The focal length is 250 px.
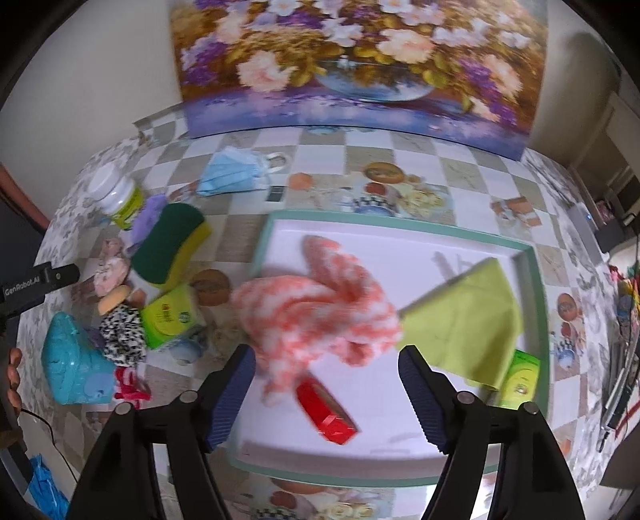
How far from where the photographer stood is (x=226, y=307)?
22.4 centimetres

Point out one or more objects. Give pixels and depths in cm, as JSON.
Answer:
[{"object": "tray", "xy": [534, 280], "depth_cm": 19.8}]

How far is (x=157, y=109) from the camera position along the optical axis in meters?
0.354

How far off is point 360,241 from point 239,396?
7.41 inches

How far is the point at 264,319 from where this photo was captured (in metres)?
0.164

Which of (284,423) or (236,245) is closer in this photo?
(284,423)

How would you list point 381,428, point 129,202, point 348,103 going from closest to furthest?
point 381,428, point 129,202, point 348,103

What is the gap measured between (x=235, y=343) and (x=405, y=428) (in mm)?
170

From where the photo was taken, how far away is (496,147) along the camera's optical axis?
0.290 metres

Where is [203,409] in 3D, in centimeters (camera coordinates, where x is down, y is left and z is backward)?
(4.2, 4.0, -6.6)

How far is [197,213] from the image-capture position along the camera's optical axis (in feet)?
0.768

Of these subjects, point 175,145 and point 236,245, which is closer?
point 236,245

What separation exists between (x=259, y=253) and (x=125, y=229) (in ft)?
0.719

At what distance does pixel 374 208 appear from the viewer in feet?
0.845

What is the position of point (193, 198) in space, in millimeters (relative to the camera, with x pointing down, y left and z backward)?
(-111, 175, -281)

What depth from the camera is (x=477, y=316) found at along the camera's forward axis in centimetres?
19.5

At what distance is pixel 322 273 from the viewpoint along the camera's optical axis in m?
0.205

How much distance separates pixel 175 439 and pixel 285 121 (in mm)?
395
